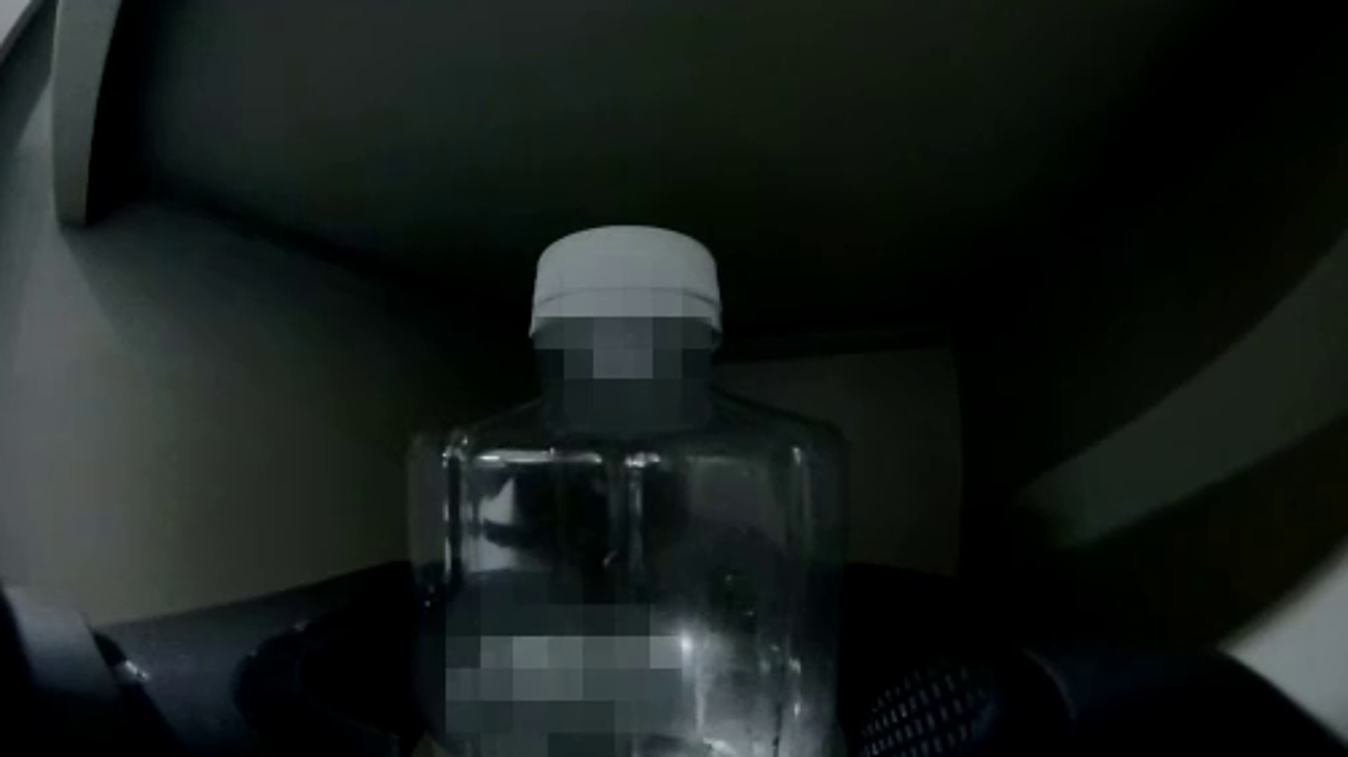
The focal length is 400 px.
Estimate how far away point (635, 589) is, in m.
0.056
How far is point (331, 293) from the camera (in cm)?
13.4
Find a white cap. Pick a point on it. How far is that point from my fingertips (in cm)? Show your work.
Where the fingertips would meet: at (604, 552), depth ≈ 10.7 cm
White cap: at (613, 269), depth ≈ 7.3 cm
Ahead = object depth − fingertip depth = 7.3 − 10.7 = -3.4 cm
Right of the fingertips ≈ 0.4 cm
Down from the fingertips ≈ -7.0 cm
Straight-line distance = √(ahead² + right² + down²) = √((-3.4)² + 0.4² + (-7.0)²) = 7.8 cm
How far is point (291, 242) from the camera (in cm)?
11.9
